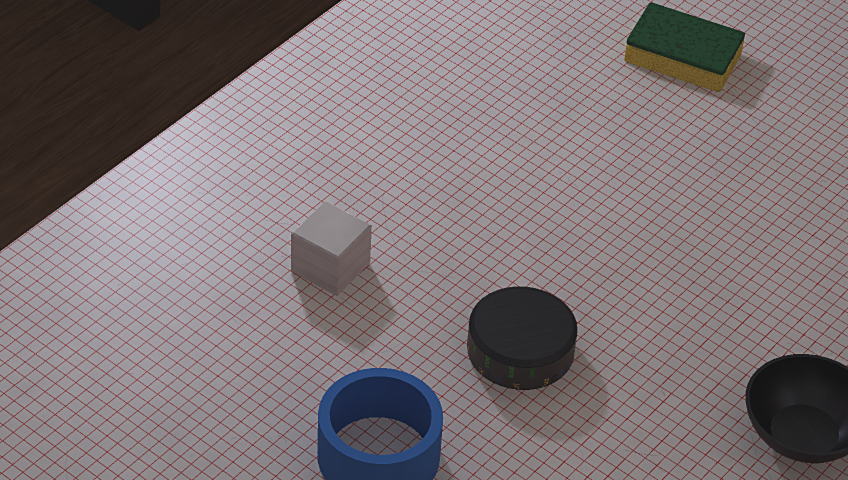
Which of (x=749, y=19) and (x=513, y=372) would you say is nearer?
(x=513, y=372)

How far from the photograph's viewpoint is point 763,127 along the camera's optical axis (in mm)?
2084

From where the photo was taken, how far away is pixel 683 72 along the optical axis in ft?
6.930

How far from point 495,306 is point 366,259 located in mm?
126

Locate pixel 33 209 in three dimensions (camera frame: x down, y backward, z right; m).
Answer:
(-0.038, -2.972, -0.486)

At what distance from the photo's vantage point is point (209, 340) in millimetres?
1882

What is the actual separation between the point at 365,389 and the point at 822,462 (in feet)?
1.144

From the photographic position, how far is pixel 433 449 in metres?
1.765

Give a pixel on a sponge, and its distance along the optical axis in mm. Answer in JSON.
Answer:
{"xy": [684, 47], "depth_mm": 2112}

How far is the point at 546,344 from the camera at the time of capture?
1848 mm

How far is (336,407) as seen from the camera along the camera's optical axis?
1.797 metres

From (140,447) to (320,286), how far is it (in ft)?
0.703

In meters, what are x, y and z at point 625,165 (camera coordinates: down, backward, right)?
(-0.064, -2.042, 0.172)

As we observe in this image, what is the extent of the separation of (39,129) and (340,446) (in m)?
1.421

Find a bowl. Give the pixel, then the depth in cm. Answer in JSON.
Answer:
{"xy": [801, 407], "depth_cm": 185.6}

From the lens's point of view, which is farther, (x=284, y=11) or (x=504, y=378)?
(x=284, y=11)

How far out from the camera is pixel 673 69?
2115 millimetres

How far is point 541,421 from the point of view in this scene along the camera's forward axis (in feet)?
6.036

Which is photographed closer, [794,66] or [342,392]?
[342,392]
